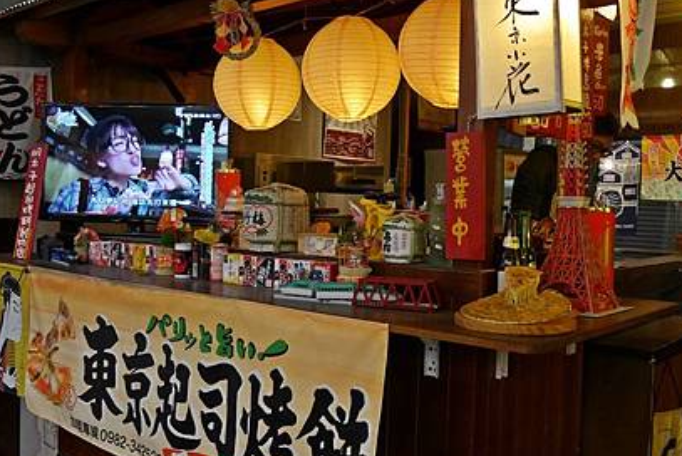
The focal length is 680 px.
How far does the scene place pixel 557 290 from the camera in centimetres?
233

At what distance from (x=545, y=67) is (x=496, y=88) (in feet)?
0.57

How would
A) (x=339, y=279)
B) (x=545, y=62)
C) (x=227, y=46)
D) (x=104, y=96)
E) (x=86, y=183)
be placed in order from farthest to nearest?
(x=104, y=96) → (x=86, y=183) → (x=227, y=46) → (x=339, y=279) → (x=545, y=62)

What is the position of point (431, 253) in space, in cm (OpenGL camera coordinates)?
(35, -10, -263)

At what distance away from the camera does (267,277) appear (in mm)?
2888

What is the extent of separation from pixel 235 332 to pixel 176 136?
5.38 ft

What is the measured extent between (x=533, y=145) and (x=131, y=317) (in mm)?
2099

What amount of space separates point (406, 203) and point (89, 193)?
6.18 feet

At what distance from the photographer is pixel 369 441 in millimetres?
2134

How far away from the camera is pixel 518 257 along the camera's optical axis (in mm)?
2314

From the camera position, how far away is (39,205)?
12.5 ft

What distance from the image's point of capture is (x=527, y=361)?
2353mm

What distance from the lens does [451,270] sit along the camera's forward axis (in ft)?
7.83

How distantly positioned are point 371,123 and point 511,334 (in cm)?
635

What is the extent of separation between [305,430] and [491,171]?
1.09m

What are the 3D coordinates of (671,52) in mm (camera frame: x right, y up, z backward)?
(4428, 2352, -9257)

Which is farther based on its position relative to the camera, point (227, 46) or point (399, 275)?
point (227, 46)

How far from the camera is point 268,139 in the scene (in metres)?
7.13

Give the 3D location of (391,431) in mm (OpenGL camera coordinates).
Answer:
(187, -761, -2567)

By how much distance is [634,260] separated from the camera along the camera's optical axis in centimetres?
419

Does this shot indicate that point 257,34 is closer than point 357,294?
No

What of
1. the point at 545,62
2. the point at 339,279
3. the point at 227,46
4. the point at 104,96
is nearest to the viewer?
the point at 545,62
